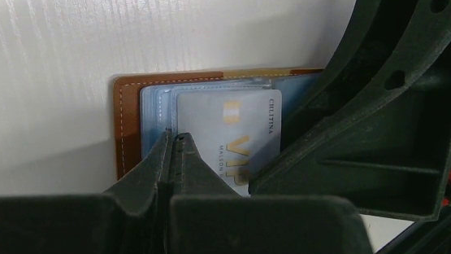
the thin grey credit card at pixel 233,124 left/right from fingers - right: 0.027 meters
the thin grey credit card at pixel 233,124 depth along approach from the gripper tips - 0.011 meters
